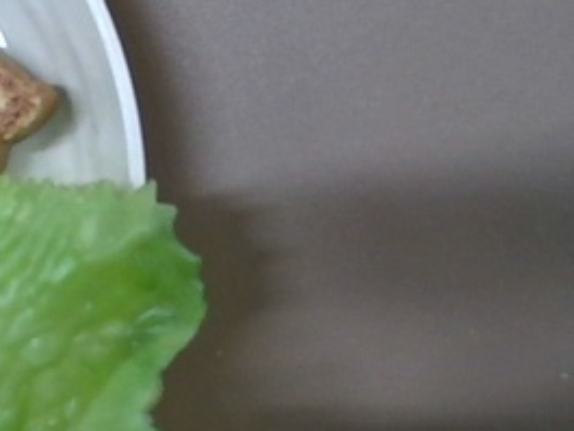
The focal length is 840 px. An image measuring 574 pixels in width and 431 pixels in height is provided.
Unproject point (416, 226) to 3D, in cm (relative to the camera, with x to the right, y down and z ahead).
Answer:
(3.0, 0.2, 20.0)

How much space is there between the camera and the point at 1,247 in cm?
15.0

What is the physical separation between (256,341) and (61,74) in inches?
3.08

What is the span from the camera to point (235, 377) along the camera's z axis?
20.6cm

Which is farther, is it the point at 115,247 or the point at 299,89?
the point at 299,89

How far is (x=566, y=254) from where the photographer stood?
0.199 metres

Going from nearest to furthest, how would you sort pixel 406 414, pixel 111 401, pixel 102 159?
pixel 111 401 → pixel 102 159 → pixel 406 414

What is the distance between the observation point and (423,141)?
19.7 cm

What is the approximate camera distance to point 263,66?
197mm

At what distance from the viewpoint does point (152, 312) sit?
0.156 metres

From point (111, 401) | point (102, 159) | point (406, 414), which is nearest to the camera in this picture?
point (111, 401)

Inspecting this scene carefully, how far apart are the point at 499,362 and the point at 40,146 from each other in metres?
0.118

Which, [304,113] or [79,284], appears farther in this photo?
[304,113]

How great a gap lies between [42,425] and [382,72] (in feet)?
0.354

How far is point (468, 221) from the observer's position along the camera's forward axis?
7.83 inches

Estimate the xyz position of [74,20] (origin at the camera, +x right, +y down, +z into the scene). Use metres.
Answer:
(-0.046, -0.042, 0.177)

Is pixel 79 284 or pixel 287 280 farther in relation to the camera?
pixel 287 280

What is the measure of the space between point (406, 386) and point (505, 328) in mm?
27

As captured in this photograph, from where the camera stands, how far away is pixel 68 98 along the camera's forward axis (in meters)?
0.184

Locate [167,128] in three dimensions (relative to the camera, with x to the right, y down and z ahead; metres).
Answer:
(-0.029, -0.021, 0.200)

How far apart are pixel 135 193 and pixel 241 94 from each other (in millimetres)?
49

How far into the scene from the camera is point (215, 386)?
0.206 m
